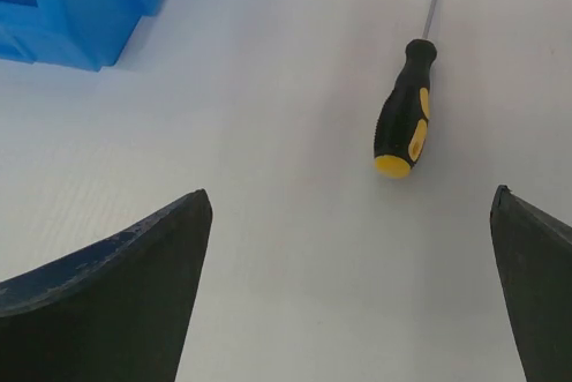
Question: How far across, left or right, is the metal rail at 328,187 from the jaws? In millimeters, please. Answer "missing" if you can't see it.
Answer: missing

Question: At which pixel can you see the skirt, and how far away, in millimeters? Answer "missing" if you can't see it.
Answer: missing

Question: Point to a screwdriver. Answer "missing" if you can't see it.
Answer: 403,109

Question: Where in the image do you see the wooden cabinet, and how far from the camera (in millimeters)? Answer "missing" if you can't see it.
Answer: missing

